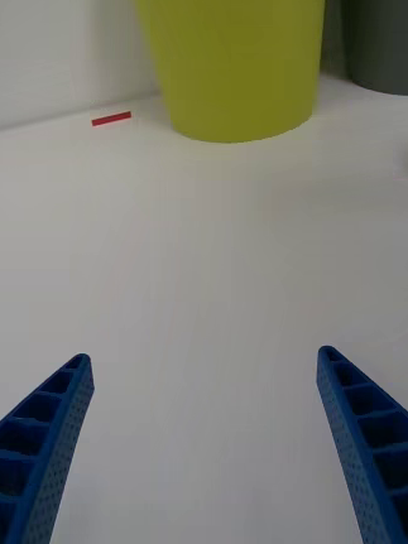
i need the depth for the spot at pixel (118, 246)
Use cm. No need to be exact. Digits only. 38
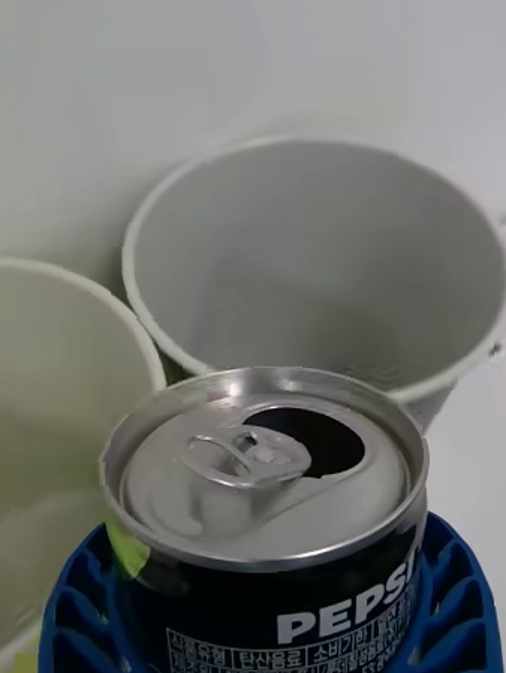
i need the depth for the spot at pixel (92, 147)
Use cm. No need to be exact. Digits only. 32
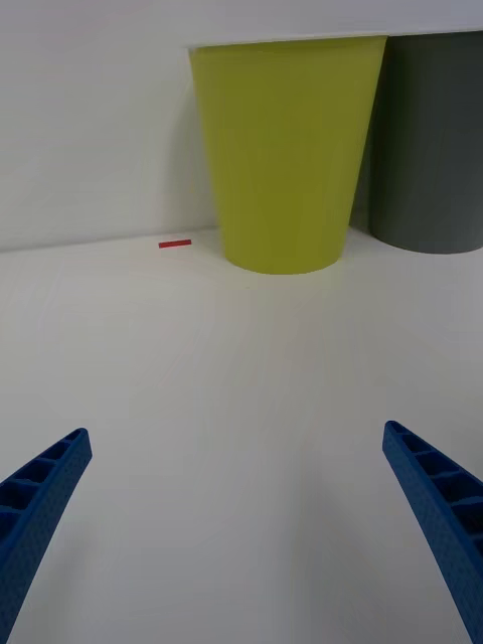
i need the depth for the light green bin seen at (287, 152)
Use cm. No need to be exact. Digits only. 38
